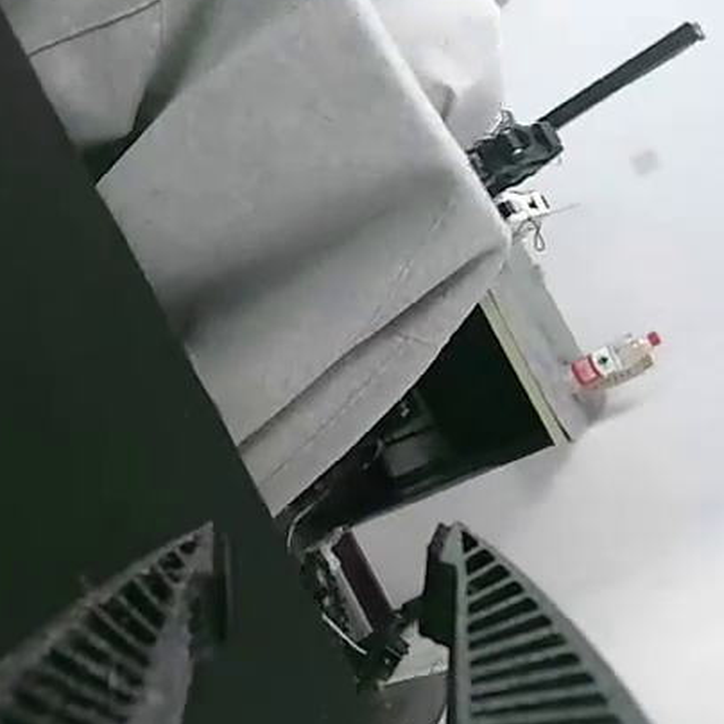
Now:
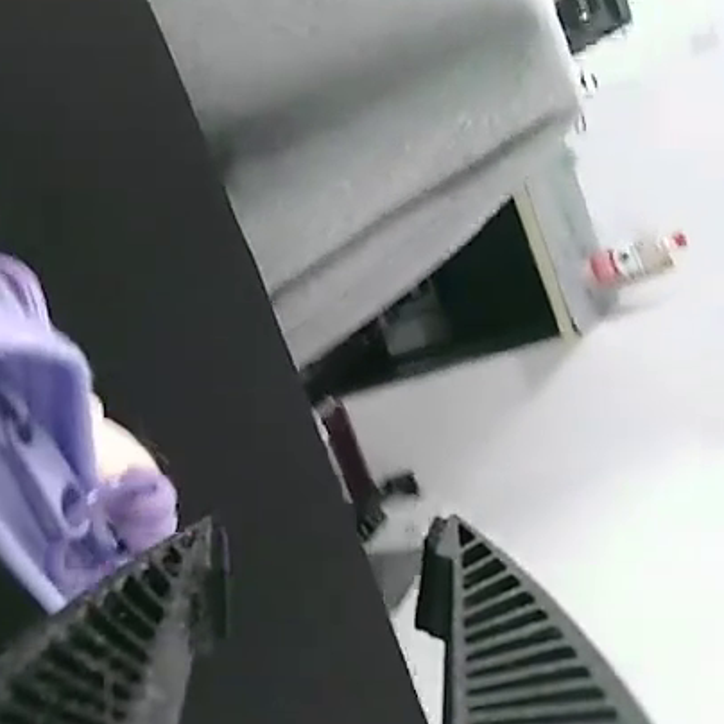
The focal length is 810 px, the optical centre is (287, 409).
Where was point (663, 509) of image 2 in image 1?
[680, 611]
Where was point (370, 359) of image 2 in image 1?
[372, 483]
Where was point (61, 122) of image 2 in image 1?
[18, 317]
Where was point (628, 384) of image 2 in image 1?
[628, 484]
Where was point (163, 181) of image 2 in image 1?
[121, 356]
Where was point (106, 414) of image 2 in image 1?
hidden
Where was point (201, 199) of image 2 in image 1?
[159, 367]
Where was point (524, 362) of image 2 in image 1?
[522, 473]
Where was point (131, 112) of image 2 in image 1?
[87, 297]
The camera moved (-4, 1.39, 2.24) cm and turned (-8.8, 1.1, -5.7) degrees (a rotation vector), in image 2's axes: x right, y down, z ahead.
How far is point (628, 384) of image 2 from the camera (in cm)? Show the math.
In image 1: (628, 484)
Lens distortion: small
With the camera's turn undone = (628, 484) rotated by (8.8, -1.1, 5.7) degrees = (605, 392)
Parallax in x = 605 − 628 = -23 px
Pixels from centre = 605 − 287 = 318 px
Depth = (focal length × move right − pixels from centre × move ahead) ÷ parallax = (810 × (-4) − 318 × 2.24) ÷ (-23) = (-3240 − 712.32) ÷ (-23) = -3952.32 ÷ (-23) = 171.8 cm
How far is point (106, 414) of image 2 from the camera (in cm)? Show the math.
In image 1: hidden, so can't triangulate
Depth ≈ 44.7 cm
